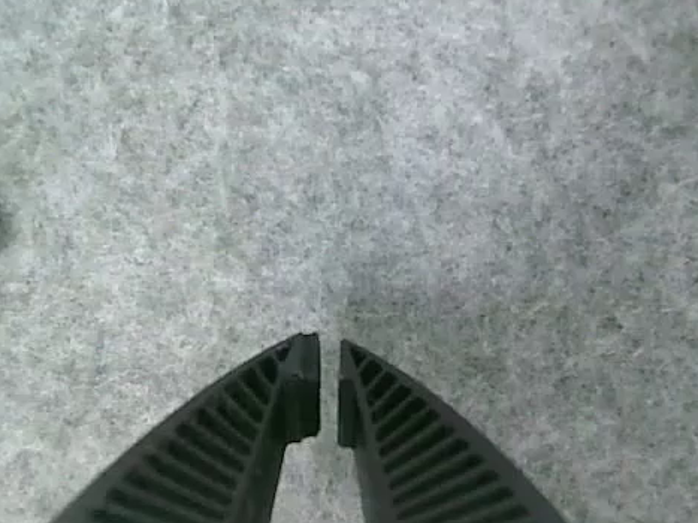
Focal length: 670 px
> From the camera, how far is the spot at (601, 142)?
Depth: 13.7 cm.
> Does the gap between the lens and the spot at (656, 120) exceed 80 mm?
Yes
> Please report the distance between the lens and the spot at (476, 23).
14.1 cm from the camera.
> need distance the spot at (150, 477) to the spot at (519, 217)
Approximately 8.6 cm.
